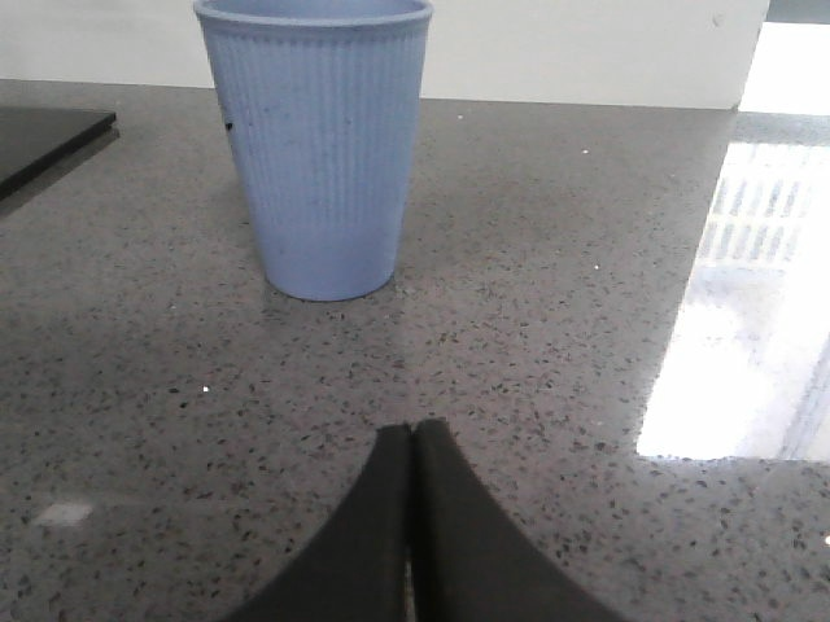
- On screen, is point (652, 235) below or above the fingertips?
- Above.
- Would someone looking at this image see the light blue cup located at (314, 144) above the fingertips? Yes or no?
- Yes.
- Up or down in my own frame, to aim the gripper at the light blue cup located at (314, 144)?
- Up.
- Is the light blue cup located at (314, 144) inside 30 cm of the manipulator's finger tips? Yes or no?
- Yes.
